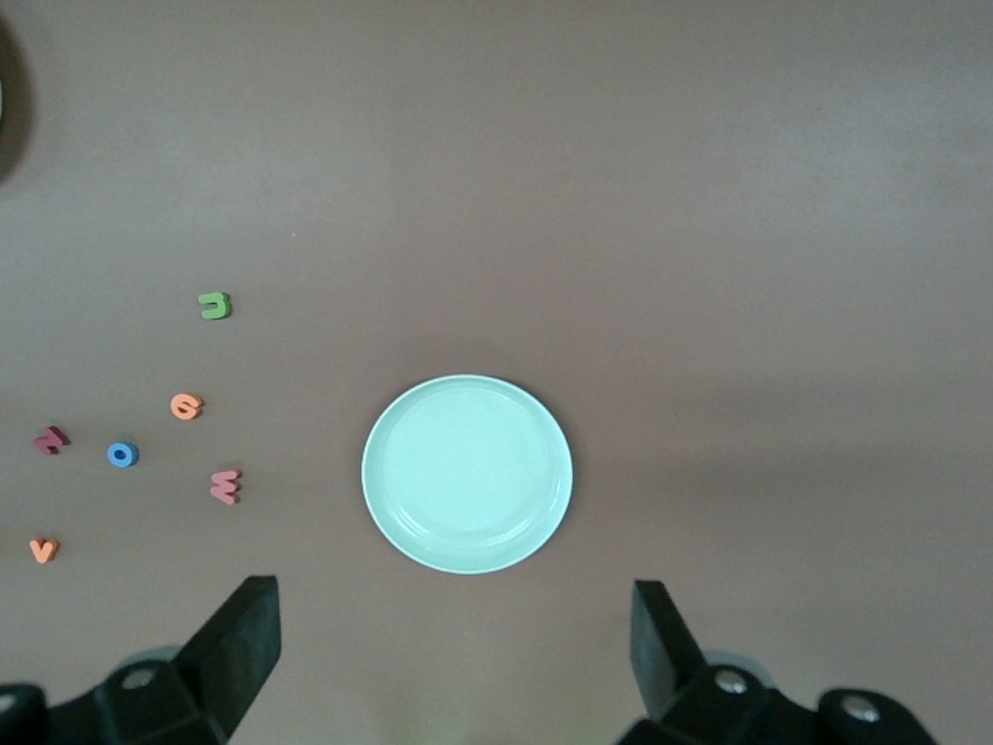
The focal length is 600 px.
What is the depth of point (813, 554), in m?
0.60
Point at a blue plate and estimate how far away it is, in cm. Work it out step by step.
Position in the image: (467, 464)
Endpoints: (362, 474), (571, 474)
Apparent span = 571 - 362 = 209 px
Actual span ≈ 19.7 cm
Depth = focal length * actual span / apparent span = 600 * 19.7 / 209 = 56.6 cm
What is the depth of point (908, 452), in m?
0.58
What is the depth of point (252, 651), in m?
0.13
